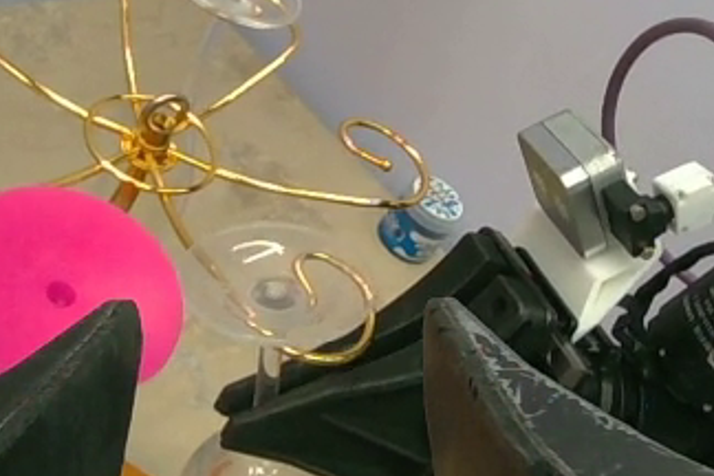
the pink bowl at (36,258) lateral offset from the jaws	Left by 3.1 inches.
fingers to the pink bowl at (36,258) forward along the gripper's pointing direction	2.9 inches.
